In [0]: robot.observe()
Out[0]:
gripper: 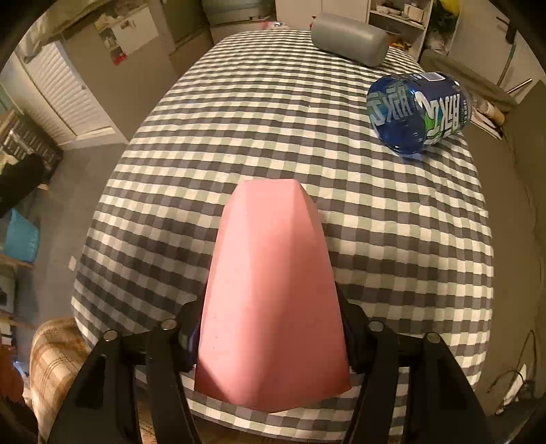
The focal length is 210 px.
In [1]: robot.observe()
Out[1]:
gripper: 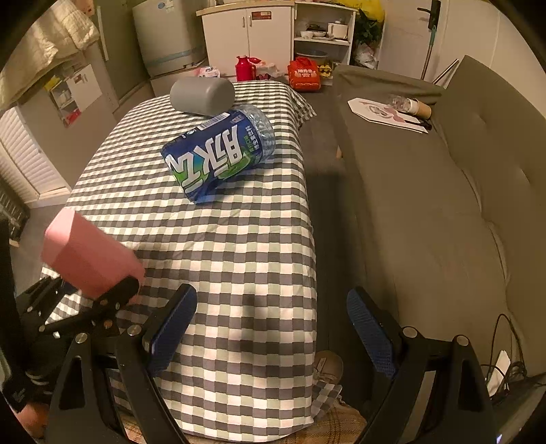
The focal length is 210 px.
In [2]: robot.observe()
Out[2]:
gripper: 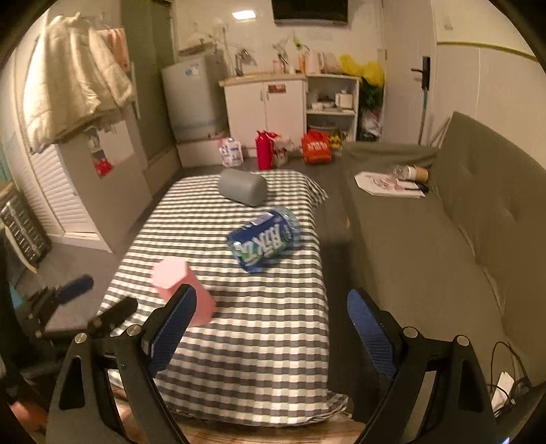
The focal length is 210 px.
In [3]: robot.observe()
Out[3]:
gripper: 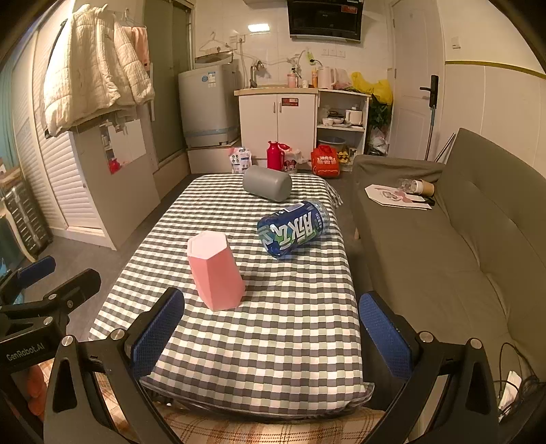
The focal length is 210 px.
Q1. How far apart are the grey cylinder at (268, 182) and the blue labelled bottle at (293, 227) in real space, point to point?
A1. 18.0 cm

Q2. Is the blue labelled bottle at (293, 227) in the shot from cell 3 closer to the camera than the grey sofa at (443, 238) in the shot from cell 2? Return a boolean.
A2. true

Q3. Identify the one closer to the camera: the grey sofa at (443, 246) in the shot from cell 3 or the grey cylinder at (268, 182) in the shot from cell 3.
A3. the grey cylinder

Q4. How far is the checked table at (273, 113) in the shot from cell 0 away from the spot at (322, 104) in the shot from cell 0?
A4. 5.1 cm

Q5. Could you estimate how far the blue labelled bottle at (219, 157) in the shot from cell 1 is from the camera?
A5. 18.5 cm

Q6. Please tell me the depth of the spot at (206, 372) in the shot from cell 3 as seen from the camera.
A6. 19.4 cm

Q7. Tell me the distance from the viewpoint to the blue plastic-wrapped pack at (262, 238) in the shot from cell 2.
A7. 31.5 cm

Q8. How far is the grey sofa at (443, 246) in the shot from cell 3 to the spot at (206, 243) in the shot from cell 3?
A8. 86.1 cm

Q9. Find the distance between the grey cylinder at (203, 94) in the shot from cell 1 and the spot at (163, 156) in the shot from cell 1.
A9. 17.1 cm

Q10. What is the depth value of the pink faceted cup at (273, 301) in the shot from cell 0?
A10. 7.2 cm

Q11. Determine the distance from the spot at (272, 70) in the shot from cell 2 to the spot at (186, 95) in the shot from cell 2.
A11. 90.5 cm

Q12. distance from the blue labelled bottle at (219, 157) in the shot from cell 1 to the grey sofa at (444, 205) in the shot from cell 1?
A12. 62.6 cm

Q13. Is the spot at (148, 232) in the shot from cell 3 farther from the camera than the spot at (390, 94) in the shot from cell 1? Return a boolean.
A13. true

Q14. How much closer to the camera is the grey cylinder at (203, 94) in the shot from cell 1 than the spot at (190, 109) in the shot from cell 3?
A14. 138.4 cm

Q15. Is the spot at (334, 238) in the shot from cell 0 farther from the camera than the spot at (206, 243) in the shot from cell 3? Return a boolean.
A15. false

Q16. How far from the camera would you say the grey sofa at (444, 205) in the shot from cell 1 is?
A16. 46.9 cm

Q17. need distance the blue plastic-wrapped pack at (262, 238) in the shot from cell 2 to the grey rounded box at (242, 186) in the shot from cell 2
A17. 17.7 cm

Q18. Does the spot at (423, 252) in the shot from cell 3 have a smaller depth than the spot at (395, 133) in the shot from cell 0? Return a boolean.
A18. false

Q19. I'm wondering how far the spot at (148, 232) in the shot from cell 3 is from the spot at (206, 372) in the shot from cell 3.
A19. 133.2 cm

